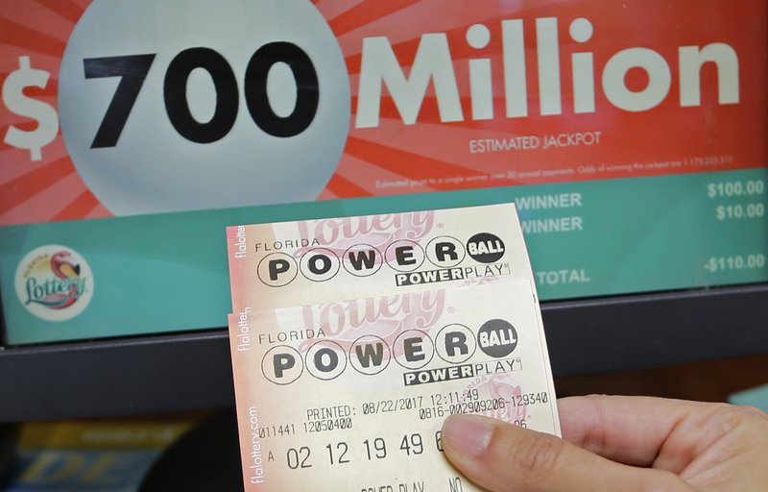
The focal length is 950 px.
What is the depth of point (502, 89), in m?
0.30
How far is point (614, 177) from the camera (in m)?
0.30
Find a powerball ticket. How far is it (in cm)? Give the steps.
Pixel: (373, 256)
Edges: (229, 267), (523, 241)
Span in the image = sqrt((523 - 229)^2 + (267 - 241)^2) = 295 px
Actual span: about 8.2 cm
Depth = focal length * actual span / span in the image = 950 * 8.2 / 295 = 26.4 cm
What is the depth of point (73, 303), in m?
0.29
